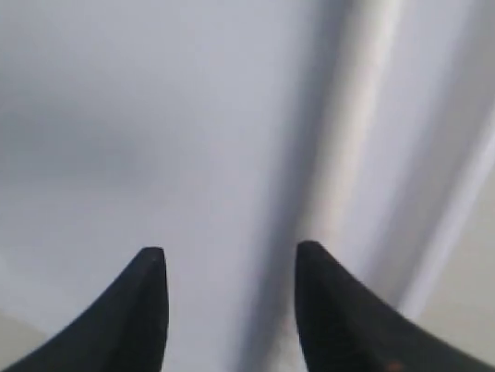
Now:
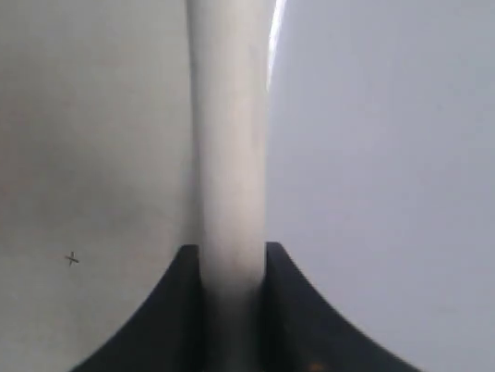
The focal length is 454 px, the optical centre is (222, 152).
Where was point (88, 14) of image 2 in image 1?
out of view
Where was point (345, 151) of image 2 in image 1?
[85, 50]
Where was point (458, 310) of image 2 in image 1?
[169, 204]
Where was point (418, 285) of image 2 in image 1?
[140, 181]
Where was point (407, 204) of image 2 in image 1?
[135, 106]
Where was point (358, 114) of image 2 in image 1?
[97, 13]
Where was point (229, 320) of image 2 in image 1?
moved
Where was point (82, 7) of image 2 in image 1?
out of view
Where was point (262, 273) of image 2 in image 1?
on the gripper
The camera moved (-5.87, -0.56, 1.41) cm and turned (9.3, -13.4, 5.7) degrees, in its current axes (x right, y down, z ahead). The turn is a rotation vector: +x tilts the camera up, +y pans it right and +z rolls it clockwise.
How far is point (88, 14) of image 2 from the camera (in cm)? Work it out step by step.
In image 1: out of view, so can't triangulate
Estimated depth ≈ 21.7 cm
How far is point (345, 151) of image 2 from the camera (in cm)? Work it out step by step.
In image 1: (85, 50)
Lens distortion: small
Without the rotation = (85, 50) rotated by (-9.3, 13.4, -5.7) degrees = (192, 136)
Parallax in x = 192 − 345 = -153 px
Pixels from centre = 192 − 222 = -30 px
Depth = (focal length × move right − pixels from centre × move ahead) ÷ parallax = (454 × (-5.87) − (-30) × 1.41) ÷ (-153) = (-2664.98 − (-42.3)) ÷ (-153) = -2622.68 ÷ (-153) = 17.1 cm
